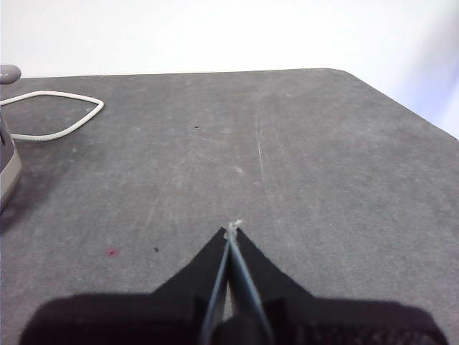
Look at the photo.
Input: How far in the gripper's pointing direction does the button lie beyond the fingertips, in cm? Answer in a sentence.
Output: Ignoring sideways offset, the button is ahead of the fingertips along the gripper's axis by 17.1cm.
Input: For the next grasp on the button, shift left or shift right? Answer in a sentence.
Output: Horizontally, the button is offset from the gripper to the left.
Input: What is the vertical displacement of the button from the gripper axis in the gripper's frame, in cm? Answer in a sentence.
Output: In the gripper's frame, the button's up/down displacement from the approach line is 5.2cm up.
